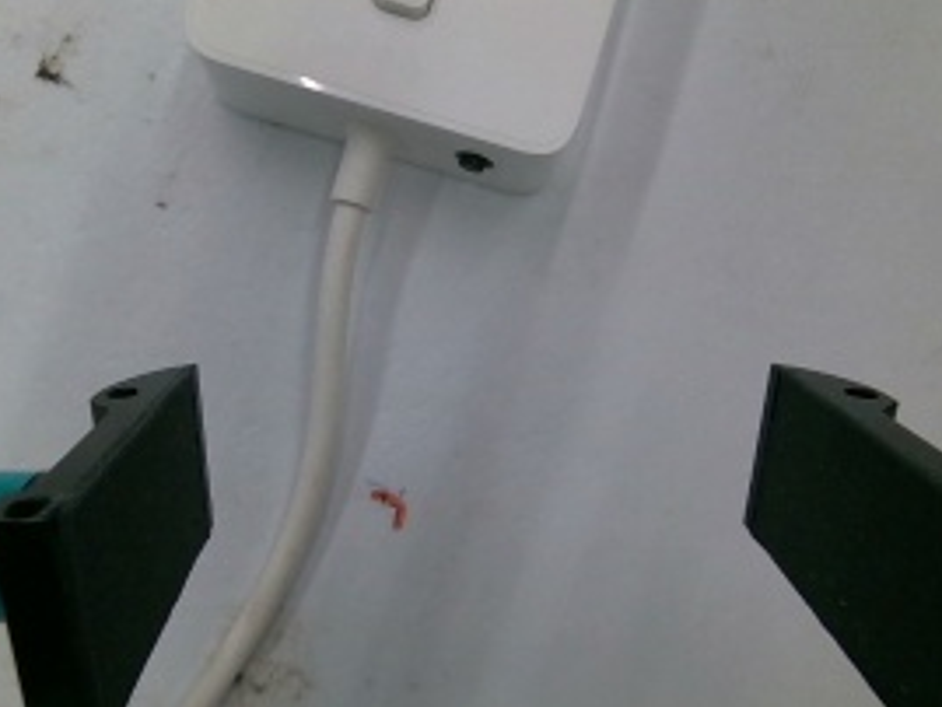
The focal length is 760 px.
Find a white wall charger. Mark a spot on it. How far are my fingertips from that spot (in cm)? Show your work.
Where the fingertips would meet: pixel (481, 416), depth ~ 11.2 cm
White wall charger: pixel (453, 61), depth ~ 15.8 cm
Ahead = object depth - fingertip depth = 15.8 - 11.2 = 4.6 cm
Right of the fingertips ~ -0.2 cm
Down from the fingertips ~ -7.3 cm
Straight-line distance = sqrt(ahead**2 + right**2 + down**2) = sqrt(4.6**2 + (-0.2)**2 + (-7.3)**2) = 8.6 cm
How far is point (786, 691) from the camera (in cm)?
19.0
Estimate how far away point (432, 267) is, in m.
0.19
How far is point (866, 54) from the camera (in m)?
0.19
